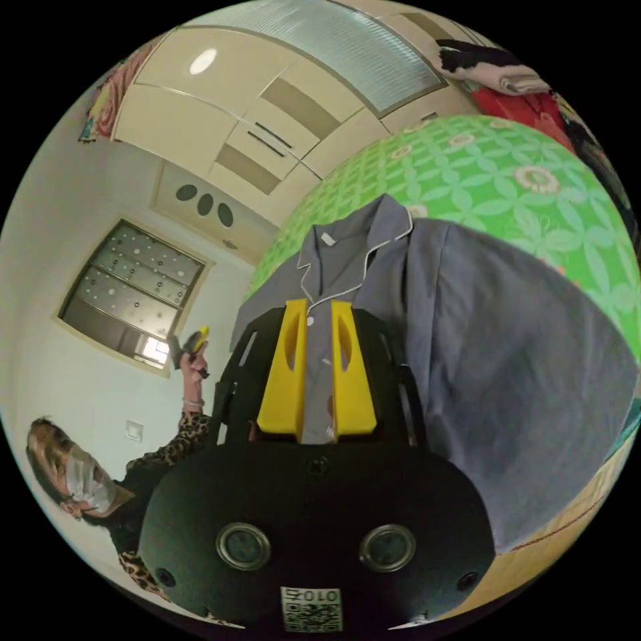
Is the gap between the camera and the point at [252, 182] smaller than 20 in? No.
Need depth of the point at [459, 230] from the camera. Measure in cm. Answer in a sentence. Along the camera's viewing axis, the point at [459, 230] is 19.3 cm out.
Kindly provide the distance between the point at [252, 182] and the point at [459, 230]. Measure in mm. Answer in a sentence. The direct distance between the point at [252, 182] and the point at [459, 230] works out to 1183 mm.
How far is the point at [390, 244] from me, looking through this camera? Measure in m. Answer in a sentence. Looking through the camera, the point at [390, 244] is about 0.278 m away.
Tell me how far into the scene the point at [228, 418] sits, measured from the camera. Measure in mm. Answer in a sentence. From the lens, the point at [228, 418] is about 62 mm away.
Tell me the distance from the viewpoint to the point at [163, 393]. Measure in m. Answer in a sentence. The z-distance from the camera to the point at [163, 393] is 1.466 m.
